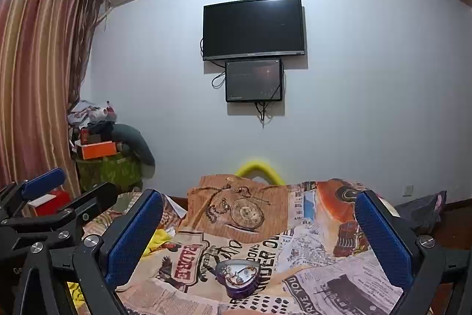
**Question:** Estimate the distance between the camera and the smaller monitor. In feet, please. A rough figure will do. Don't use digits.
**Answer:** five feet

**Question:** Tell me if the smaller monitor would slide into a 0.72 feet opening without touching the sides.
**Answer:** no

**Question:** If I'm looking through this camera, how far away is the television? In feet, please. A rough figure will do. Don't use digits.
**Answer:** five feet

